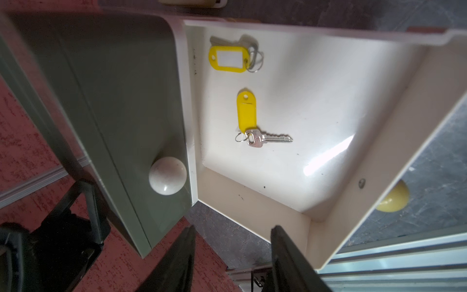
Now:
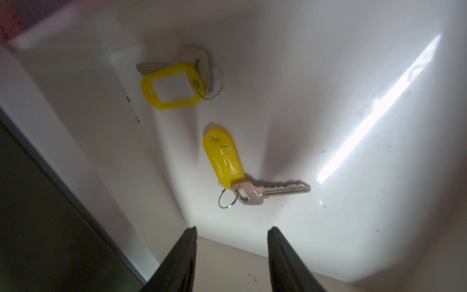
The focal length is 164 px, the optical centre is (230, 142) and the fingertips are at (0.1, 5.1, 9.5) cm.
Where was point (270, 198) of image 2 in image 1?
[267, 143]
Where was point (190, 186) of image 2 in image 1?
[216, 125]
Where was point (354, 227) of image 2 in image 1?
[310, 170]
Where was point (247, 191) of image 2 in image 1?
[255, 136]
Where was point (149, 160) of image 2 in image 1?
[194, 102]
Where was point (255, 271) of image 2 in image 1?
[243, 194]
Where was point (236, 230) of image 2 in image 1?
[238, 165]
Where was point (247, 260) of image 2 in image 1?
[239, 188]
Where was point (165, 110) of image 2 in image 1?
[219, 71]
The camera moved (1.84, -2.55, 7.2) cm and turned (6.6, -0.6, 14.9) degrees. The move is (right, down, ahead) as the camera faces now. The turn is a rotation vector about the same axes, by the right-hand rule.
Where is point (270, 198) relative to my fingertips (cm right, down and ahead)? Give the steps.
In image 1: (267, 143)
Lens distortion: small, but non-square pixels can throw off triangulation
Depth ~ 12.0 cm
Right of the camera ~ 2.9 cm
Down from the camera ~ 3.8 cm
From the fingertips = (right, down, depth) - fingertips = (2.9, 3.8, 12.0) - (0.1, 5.1, 9.5) = (2.8, -1.3, 2.5) cm
Would the fingertips close on that exact spot? no
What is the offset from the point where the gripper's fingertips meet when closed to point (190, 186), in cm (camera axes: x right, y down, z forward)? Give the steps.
In image 1: (216, 125)
Lens distortion: small, but non-square pixels can throw off triangulation
Depth ~ 14.8 cm
Right of the camera ~ -3.6 cm
Down from the camera ~ 3.7 cm
From the fingertips = (right, down, depth) - fingertips = (-3.6, 3.7, 14.8) - (0.1, 5.1, 9.5) = (-3.7, -1.4, 5.3) cm
Would the fingertips close on that exact spot? no
